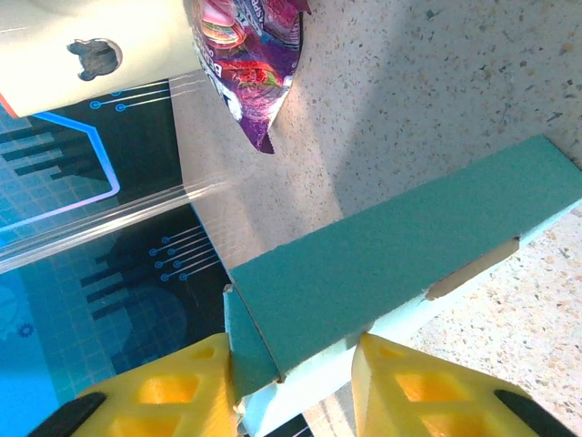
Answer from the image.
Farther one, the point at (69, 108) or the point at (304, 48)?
point at (69, 108)
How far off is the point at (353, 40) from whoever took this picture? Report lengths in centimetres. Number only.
20
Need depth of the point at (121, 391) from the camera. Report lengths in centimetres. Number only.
7
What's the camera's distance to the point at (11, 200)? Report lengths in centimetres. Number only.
70
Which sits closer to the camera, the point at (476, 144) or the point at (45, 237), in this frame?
point at (476, 144)
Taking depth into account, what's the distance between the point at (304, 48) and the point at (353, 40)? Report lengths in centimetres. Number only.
5
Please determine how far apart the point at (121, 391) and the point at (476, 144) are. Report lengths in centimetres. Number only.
16
